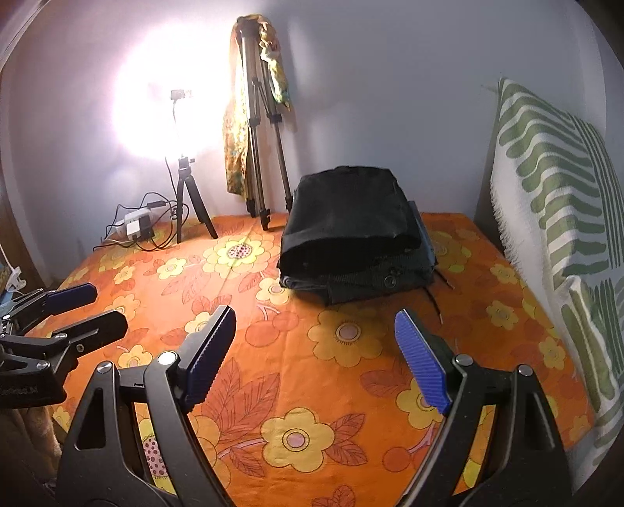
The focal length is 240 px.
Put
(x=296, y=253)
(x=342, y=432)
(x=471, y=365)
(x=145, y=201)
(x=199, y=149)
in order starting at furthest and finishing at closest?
(x=145, y=201) > (x=199, y=149) > (x=296, y=253) > (x=342, y=432) > (x=471, y=365)

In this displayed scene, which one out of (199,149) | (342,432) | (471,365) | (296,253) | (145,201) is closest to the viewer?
(471,365)

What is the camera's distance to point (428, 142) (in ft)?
1.677

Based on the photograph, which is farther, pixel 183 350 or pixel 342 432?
pixel 342 432

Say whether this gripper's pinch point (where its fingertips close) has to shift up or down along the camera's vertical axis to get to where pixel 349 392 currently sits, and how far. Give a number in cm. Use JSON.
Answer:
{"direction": "down", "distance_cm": 12.7}

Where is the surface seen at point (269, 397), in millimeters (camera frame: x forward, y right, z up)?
(228, -49, -170)

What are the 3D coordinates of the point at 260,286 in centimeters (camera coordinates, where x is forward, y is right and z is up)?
(39.2, -8.8, -6.7)

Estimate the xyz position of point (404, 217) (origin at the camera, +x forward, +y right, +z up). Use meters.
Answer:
(0.294, 0.117, 0.038)

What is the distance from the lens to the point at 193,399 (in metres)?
0.061

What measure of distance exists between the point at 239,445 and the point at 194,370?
0.657ft

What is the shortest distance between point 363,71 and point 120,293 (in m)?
0.720

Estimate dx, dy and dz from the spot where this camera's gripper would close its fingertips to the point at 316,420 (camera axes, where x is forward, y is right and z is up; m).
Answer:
(0.075, 0.001, -0.146)

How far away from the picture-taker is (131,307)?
0.346 meters

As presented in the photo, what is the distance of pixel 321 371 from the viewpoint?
258mm

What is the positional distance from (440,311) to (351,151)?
1.339ft

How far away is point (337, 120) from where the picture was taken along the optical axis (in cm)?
50.4

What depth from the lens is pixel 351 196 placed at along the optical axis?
0.374 meters

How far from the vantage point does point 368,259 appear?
306mm

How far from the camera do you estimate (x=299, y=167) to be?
1.871 ft

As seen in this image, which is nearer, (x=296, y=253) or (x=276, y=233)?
(x=296, y=253)

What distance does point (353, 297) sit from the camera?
33.8 cm

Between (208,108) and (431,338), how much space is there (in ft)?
1.995

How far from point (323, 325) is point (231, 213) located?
45.0cm

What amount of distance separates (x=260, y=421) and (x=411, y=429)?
0.161m

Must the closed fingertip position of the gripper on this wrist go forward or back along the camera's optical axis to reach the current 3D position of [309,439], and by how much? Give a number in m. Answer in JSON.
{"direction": "forward", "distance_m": 0.056}

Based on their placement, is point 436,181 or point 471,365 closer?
point 471,365

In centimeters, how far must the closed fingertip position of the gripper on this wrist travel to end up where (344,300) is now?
21.6
